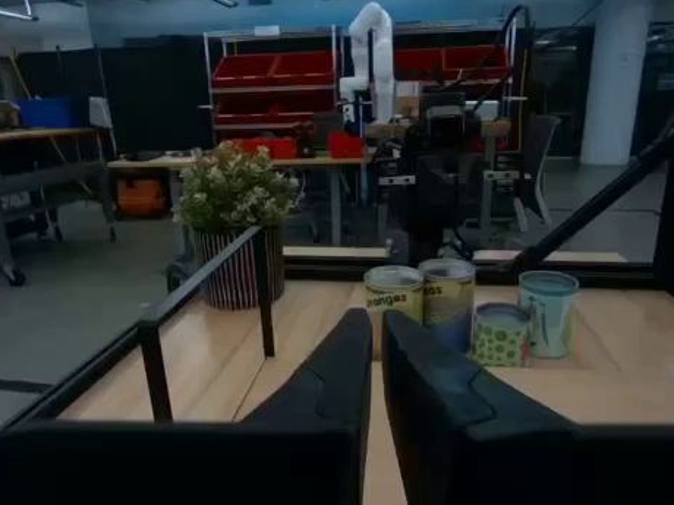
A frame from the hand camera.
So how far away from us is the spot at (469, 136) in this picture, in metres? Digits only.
0.606

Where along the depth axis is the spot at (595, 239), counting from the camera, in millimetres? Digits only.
3145

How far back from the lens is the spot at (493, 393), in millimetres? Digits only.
66

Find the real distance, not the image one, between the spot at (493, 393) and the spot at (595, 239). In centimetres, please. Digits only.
352.3

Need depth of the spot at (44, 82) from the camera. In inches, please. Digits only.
176.2

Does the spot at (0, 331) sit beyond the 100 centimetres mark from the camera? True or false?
true

